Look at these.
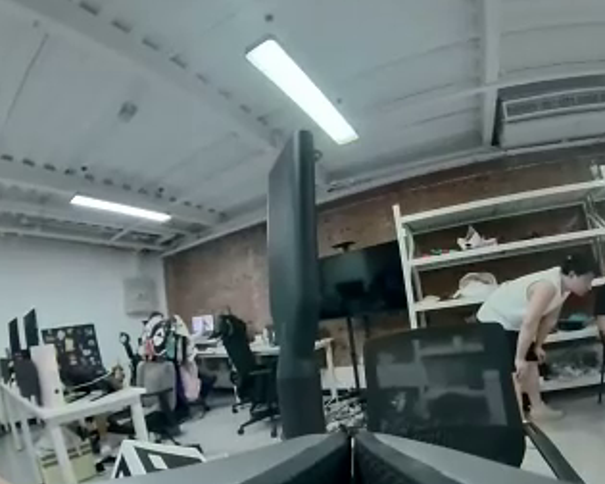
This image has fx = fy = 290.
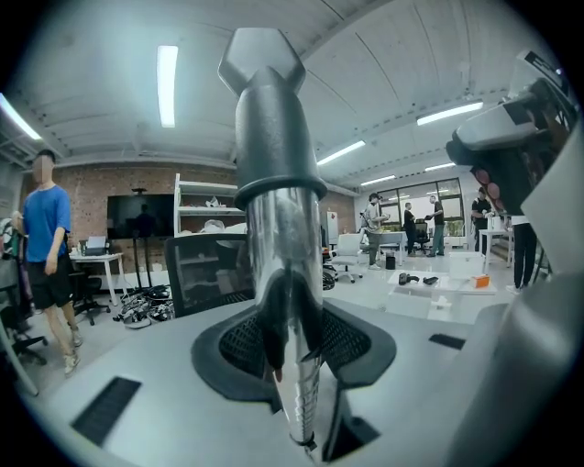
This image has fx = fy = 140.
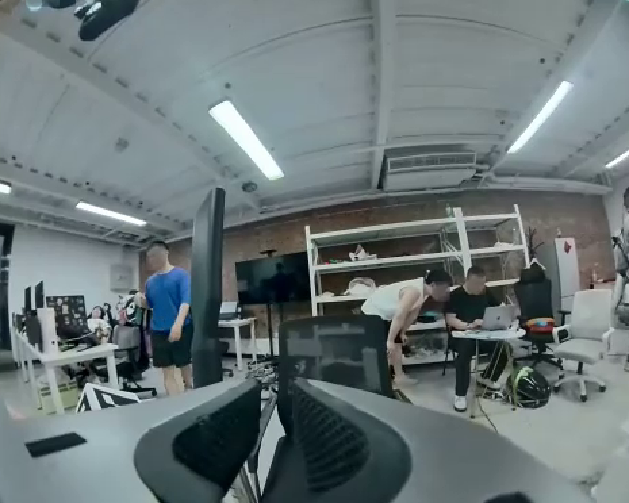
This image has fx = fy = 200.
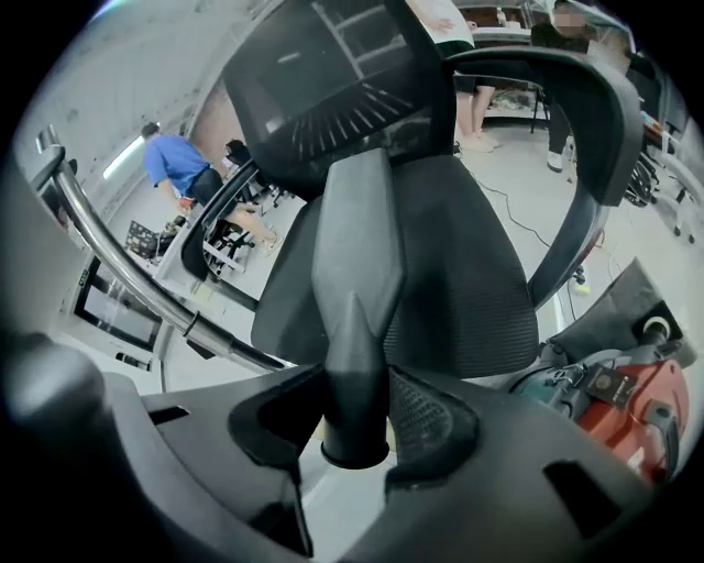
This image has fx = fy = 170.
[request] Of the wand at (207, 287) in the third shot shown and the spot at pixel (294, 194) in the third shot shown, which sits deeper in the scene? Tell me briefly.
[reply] The spot at pixel (294, 194) in the third shot shown, I'd say.
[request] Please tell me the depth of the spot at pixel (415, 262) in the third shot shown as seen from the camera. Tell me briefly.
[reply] It's roughly 307cm from the lens.
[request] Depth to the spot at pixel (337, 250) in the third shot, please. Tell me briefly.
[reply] About 346cm from the camera.
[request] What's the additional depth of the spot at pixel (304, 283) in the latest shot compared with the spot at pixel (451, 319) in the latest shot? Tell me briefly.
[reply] Depth difference is 14cm.
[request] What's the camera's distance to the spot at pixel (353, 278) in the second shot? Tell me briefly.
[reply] The camera is 249cm from the spot at pixel (353, 278) in the second shot.
